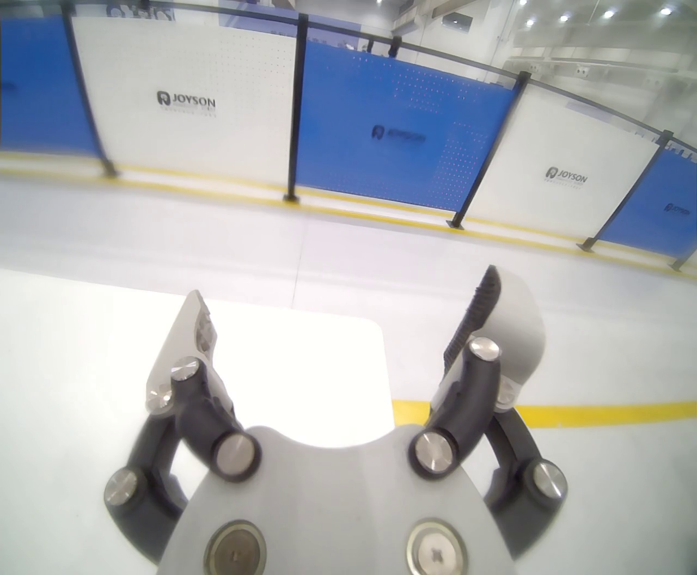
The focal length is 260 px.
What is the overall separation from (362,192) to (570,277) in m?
1.745

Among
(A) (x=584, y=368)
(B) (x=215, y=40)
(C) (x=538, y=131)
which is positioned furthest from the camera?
(C) (x=538, y=131)

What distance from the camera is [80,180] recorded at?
180.2 centimetres

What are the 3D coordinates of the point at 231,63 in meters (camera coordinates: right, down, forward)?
(-0.686, -1.319, 1.566)

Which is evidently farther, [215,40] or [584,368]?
[215,40]

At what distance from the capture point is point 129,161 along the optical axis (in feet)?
6.411

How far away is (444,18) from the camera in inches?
62.80

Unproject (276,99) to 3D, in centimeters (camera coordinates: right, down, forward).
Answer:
(-43.2, -116.1, 169.9)

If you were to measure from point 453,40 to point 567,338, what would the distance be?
79.85 inches

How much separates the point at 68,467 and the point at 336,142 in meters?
2.008

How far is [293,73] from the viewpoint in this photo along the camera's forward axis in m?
1.604

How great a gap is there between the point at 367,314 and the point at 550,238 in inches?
83.94

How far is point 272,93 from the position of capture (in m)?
1.676

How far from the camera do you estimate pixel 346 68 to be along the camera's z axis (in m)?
1.590

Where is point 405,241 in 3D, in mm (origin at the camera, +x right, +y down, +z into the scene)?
(456, -247, 1887)

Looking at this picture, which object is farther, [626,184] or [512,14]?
[626,184]

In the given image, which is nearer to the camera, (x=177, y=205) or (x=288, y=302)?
(x=288, y=302)

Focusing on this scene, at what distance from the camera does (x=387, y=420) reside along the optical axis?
0.358m

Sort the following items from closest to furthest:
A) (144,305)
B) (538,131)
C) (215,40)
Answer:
(144,305) → (215,40) → (538,131)

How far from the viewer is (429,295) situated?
153.0 centimetres

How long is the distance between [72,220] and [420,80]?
2.324 m

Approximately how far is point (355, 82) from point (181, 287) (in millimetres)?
1601

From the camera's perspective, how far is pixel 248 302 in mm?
1276
